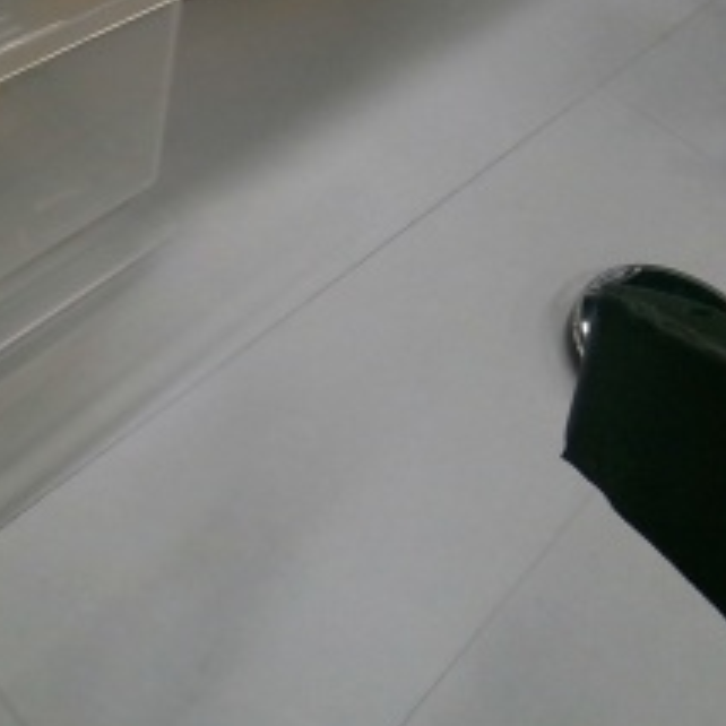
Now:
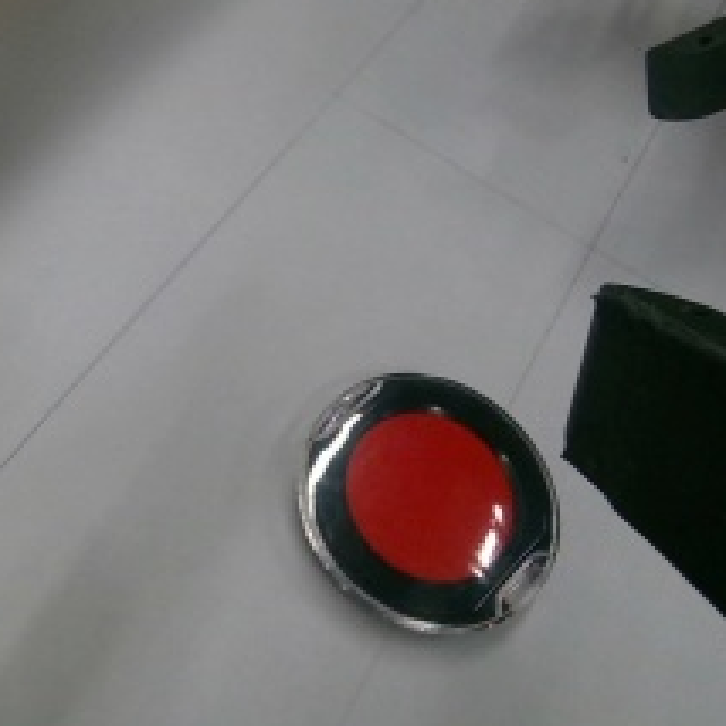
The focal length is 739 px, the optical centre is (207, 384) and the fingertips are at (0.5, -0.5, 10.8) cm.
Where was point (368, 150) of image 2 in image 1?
[624, 127]
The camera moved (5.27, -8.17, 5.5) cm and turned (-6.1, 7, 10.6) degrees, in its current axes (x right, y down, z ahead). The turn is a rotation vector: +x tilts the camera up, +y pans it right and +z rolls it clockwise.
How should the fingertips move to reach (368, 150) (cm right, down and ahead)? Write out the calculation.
Same point in image 1: (624, 127)
Lens distortion: small
Without the rotation = (624, 127) rotated by (6.1, -7, -10.6) degrees = (469, -12)
Parallax in y = -12 − 150 = -162 px
Pixels from centre = -12 − 384 = -396 px
Depth = (focal length × move down − pixels from centre × move ahead) / parallax = (739 × (-8.17) − (-396) × 5.5) / (-162) = (-6037.63 − (-2178)) / (-162) = -3859.63 / (-162) = 23.8 cm
Right of the camera = (x − centre x) × depth / focal length = (368 − 207) × 23.8 / 739 = 5.2 cm
Down from the camera = (y − centre y) × depth / focal length = (150 − 384) × 23.8 / 739 = -7.5 cm
Offset = (right, down, depth) − fingertips = (5.2, -7.5, 23.8) − (0.5, -0.5, 10.8) = (4.7, -7.0, 13.0) cm
Would the fingertips close on that exact spot? no
